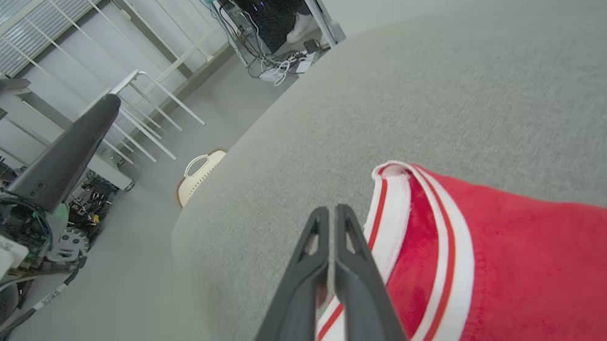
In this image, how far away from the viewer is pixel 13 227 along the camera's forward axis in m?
0.17

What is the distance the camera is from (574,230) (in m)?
0.13

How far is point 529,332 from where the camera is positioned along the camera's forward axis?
0.12 metres

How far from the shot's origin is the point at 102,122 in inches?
8.14

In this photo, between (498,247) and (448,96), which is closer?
(498,247)

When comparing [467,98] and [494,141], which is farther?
[467,98]

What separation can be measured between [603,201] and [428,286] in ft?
0.34

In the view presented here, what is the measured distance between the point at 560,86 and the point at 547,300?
176 millimetres

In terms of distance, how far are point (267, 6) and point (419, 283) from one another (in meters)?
1.98

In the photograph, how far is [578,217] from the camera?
0.13 m

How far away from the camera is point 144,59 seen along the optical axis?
95.26 inches

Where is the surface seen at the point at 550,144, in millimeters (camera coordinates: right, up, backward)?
(161, 17, -185)

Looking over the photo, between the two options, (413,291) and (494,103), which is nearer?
(413,291)

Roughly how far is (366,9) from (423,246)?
3.024 feet

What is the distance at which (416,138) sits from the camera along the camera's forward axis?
0.27 meters

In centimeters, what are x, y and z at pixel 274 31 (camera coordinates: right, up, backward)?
(-17.6, 85.5, -192.5)

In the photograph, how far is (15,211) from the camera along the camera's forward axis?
0.18 metres
